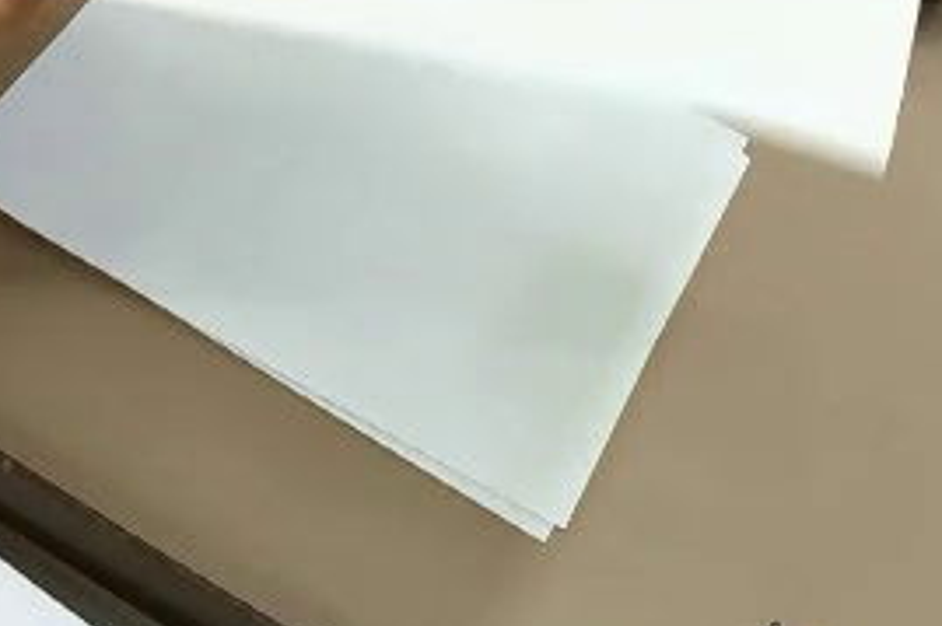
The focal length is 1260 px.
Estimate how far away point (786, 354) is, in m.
0.53
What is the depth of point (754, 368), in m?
0.52
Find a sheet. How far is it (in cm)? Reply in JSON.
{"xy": [453, 250], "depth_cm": 52.9}
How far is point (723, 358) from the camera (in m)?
0.52
